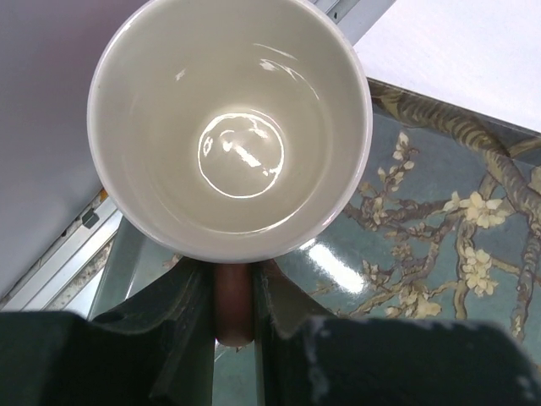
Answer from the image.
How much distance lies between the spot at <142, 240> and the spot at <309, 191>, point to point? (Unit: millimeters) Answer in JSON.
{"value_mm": 126}
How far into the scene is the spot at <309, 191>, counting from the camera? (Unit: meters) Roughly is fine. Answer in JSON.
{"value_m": 0.12}
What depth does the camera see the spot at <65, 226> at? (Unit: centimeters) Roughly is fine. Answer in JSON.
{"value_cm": 23}
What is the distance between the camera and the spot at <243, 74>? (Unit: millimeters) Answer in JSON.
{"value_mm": 122}
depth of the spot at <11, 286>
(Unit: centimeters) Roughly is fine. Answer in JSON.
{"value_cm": 23}
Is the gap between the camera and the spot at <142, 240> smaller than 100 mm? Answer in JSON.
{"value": false}
